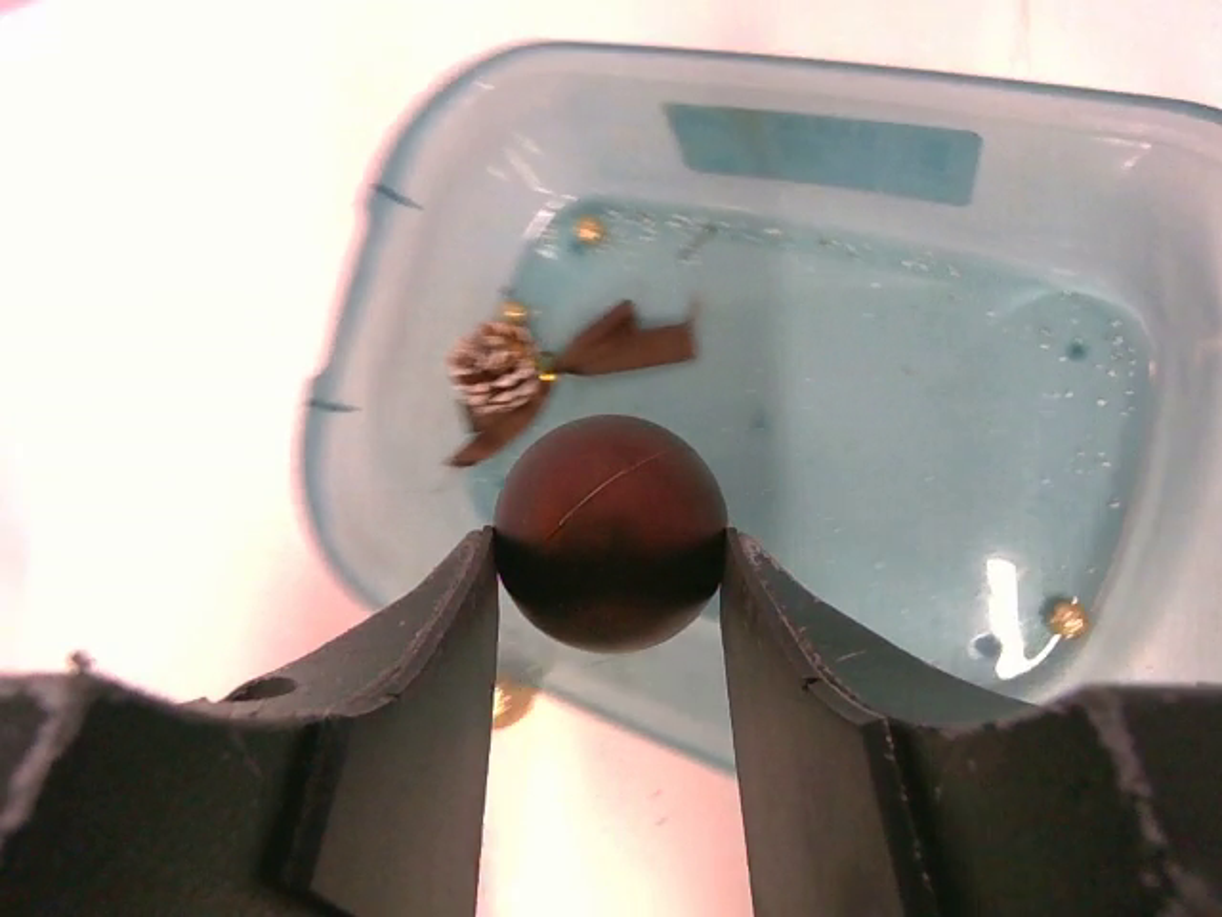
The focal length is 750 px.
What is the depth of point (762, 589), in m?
0.11
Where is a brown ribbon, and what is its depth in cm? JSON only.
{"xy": [613, 344], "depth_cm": 37.3}
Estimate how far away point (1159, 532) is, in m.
0.29
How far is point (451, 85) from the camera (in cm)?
33.0
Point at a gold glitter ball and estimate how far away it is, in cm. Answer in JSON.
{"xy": [1066, 621], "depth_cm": 29.7}
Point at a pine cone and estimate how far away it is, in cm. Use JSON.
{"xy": [493, 373], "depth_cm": 36.0}
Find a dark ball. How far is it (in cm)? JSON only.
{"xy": [608, 507], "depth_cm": 13.3}
